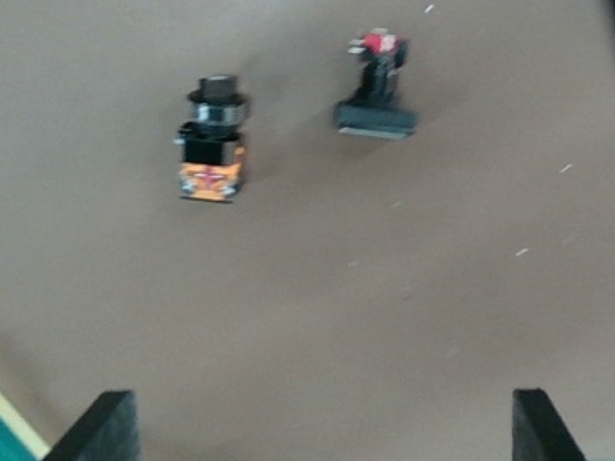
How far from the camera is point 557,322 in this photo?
1.551 feet

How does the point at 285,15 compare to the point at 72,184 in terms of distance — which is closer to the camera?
the point at 285,15

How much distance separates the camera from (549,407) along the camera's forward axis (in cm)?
13.7

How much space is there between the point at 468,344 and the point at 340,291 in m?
0.11

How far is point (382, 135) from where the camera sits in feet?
1.30

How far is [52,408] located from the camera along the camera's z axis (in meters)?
0.51

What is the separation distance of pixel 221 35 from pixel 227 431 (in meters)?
0.30

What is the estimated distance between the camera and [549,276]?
45.9 centimetres

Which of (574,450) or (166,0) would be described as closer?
(574,450)

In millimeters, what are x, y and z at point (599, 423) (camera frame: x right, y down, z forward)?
(233, 154, 505)

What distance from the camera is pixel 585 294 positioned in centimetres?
46.4

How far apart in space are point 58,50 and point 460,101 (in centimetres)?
26.0

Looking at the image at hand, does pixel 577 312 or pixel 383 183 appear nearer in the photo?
pixel 383 183

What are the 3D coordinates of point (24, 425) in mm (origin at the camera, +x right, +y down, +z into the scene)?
(-209, 144, 510)

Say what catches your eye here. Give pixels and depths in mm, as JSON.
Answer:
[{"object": "black-capped button", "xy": [211, 135], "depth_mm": 403}]

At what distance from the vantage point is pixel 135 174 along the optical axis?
440 millimetres

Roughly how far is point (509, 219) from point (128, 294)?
0.902 ft

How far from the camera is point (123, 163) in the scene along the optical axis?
17.20 inches
